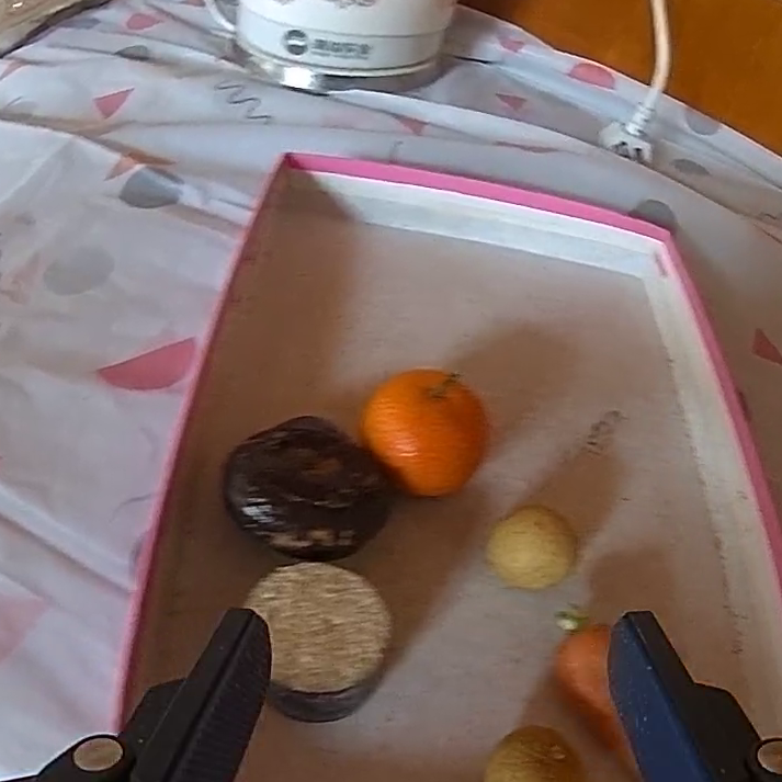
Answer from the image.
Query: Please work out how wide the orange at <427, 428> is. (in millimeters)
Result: Somewhere near 34 mm.
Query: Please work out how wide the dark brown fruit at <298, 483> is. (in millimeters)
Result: Somewhere near 44 mm.
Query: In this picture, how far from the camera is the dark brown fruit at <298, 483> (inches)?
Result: Maybe 6.9 in.
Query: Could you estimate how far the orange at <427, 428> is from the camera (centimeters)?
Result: It's about 19.2 cm away.
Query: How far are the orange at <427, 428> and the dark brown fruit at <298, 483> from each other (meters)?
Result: That's roughly 0.040 m.
